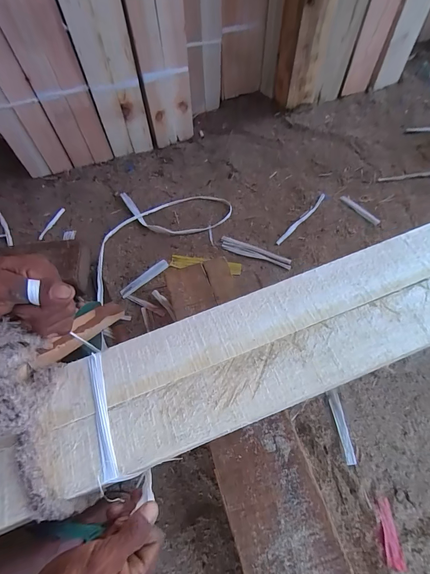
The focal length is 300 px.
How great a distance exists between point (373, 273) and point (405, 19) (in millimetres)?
834

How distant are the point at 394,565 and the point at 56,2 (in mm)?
1127

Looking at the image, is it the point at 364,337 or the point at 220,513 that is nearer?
the point at 364,337

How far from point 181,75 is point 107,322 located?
2.270 feet

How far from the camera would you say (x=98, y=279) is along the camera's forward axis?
0.675m

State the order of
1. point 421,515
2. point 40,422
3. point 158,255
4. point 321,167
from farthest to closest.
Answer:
point 321,167
point 158,255
point 421,515
point 40,422

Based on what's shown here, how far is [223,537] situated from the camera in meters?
0.431

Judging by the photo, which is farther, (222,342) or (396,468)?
(396,468)

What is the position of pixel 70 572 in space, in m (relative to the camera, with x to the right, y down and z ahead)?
(-0.114, 0.224, 0.232)

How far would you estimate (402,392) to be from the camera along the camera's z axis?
502 mm

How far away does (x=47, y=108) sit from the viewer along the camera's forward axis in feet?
2.546

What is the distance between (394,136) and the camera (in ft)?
2.677

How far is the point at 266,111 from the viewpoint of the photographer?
90.6 centimetres

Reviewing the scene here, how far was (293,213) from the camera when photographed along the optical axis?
2.374 ft

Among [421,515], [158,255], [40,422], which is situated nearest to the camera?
[40,422]

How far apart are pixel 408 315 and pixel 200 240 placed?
494 millimetres

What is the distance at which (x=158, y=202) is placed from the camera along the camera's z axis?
79.9 centimetres

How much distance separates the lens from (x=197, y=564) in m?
0.419

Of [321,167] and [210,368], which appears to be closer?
[210,368]

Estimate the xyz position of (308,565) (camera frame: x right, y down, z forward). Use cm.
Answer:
(11.1, 33.1, 35.2)

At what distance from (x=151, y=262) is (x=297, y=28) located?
640mm

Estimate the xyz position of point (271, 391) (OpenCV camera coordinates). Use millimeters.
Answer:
(56, 105, 296)

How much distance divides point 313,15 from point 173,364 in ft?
2.734
